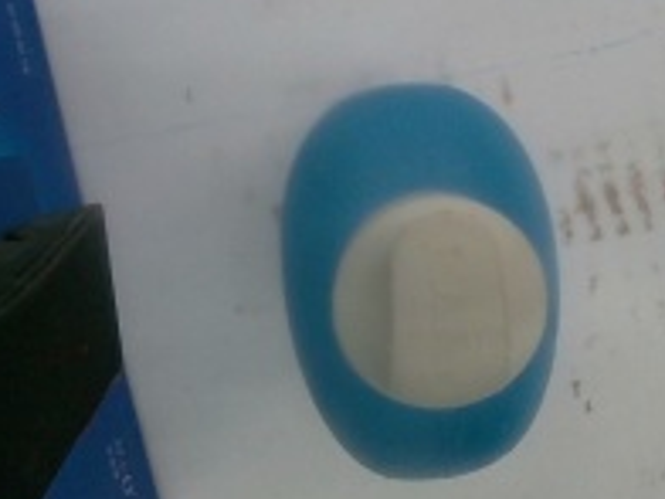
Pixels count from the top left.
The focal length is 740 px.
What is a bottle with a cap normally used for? Holding and pouring out liquid
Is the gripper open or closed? It isn't possible to tell from this photo, because the gripper's fingers can't be clearly made out.
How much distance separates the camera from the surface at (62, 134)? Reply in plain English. Seen from the camera, the surface at (62, 134) lies at a depth of 302 millimeters.
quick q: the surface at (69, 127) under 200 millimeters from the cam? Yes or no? no
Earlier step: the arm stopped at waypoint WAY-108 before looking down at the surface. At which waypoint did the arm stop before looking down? The arm stopped at waypoint WAY-108.
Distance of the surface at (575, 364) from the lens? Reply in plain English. The distance between the lens and the surface at (575, 364) is 323 millimeters.
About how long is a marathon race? About 42 kilometres
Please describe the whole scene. A rounded blue object with a round off-white top, which looks like a capped bottle seen from above, is on a white surface with some brown marks. At the left edge there is something bright blue with small pale print and a dark object in front of it. The picture is a little blurry.
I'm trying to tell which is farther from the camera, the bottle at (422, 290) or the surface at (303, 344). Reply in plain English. From the camera's viewpoint, the farther of the bottle at (422, 290) and the surface at (303, 344) is the surface at (303, 344).
